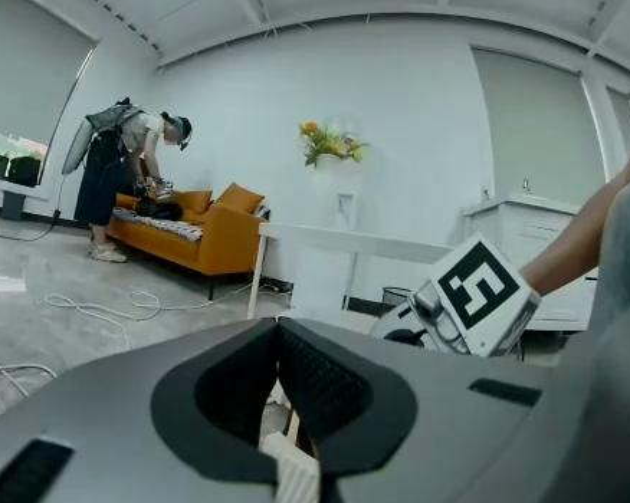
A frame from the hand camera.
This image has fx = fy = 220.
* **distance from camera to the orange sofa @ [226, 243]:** 118cm.
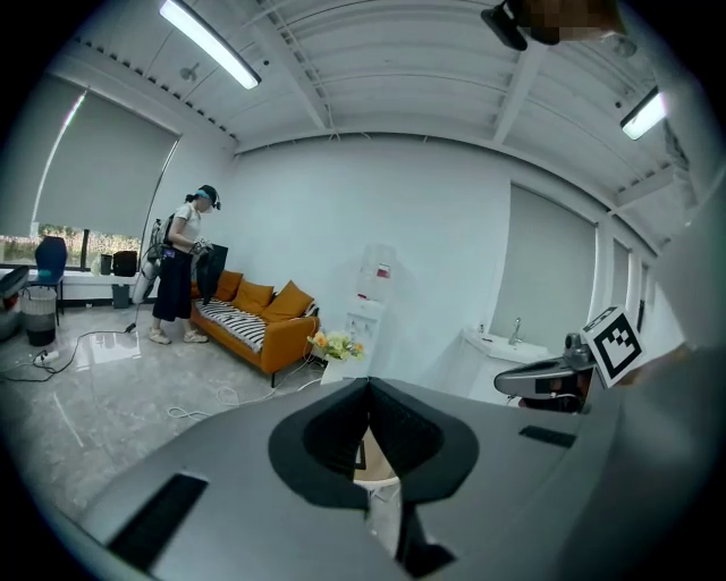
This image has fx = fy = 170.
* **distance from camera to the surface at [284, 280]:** 187cm.
